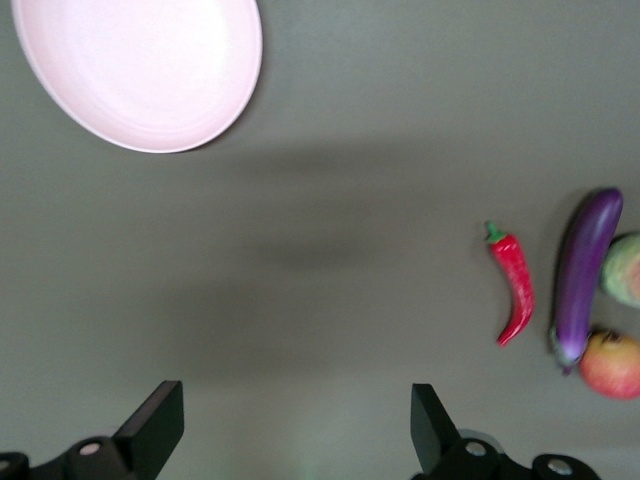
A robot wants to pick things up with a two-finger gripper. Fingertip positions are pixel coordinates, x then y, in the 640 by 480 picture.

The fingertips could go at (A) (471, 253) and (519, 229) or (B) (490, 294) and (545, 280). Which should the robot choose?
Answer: B

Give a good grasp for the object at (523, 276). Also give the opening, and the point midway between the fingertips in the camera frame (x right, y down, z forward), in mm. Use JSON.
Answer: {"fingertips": [[499, 290], [536, 279]], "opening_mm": 45, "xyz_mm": [232, 49, 459]}

